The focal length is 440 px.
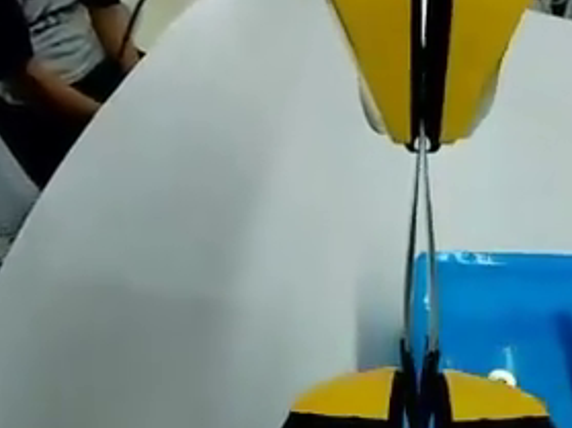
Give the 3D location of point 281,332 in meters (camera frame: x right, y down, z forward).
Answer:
(-0.005, 0.063, 0.229)

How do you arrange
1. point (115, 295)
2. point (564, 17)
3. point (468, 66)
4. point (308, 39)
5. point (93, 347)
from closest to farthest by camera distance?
point (468, 66)
point (93, 347)
point (115, 295)
point (308, 39)
point (564, 17)

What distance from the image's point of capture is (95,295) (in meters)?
0.242

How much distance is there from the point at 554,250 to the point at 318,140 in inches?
7.79

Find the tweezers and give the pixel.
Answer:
(417, 240)

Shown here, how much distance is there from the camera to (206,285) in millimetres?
250

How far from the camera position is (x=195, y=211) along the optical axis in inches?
11.32

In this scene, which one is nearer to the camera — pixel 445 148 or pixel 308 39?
pixel 445 148

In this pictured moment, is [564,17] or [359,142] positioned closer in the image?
[359,142]

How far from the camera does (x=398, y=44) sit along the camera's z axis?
0.080 meters

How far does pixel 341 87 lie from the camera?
39.7 cm

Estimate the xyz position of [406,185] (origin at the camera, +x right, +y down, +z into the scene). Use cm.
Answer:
(8.7, -2.1, 30.5)

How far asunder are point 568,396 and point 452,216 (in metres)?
0.146

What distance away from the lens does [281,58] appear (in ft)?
1.422

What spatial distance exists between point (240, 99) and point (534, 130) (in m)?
0.278

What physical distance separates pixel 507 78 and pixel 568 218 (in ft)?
0.717

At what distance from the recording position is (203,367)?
215 millimetres

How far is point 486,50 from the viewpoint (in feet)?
0.251
